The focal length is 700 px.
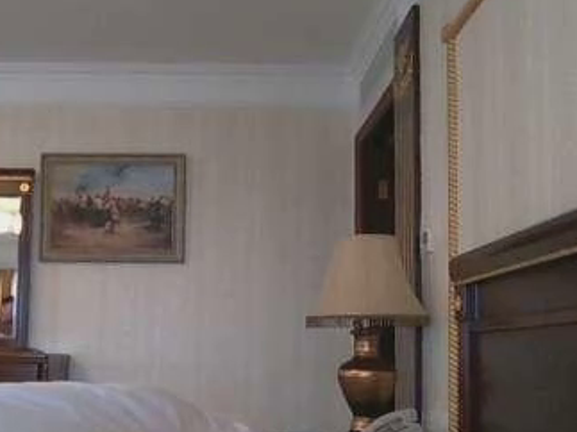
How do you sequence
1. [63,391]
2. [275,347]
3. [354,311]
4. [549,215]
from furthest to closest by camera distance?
[275,347], [354,311], [549,215], [63,391]

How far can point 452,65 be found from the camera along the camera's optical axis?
2.362 meters

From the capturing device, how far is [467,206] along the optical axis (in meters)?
2.167

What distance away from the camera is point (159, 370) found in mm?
3535

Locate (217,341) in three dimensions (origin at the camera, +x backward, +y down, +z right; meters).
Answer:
(-3.595, 0.658, -0.375)

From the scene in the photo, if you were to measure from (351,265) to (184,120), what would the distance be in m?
1.733

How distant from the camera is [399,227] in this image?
287.6cm

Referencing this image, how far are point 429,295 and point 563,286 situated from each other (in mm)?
994

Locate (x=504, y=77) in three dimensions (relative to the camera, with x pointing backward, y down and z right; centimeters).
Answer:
(-194.9, -35.1, 55.0)

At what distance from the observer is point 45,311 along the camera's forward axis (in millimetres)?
3531

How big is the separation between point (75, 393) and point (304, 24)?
8.620 ft

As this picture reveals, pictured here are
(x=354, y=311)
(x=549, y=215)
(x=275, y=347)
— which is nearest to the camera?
(x=549, y=215)

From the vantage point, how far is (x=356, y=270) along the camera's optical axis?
2386 millimetres

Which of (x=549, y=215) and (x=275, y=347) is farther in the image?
(x=275, y=347)

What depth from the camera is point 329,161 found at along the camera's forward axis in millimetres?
3845

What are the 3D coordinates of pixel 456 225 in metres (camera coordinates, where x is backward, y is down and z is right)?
(-2.241, 0.037, 0.508)

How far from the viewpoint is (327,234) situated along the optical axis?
12.367 feet

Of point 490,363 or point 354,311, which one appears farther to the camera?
point 354,311

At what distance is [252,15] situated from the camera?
334.5cm

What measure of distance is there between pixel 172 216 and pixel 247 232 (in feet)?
1.334

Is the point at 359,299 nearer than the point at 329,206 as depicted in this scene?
Yes

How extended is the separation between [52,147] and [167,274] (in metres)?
0.926

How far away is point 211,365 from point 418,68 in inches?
69.83
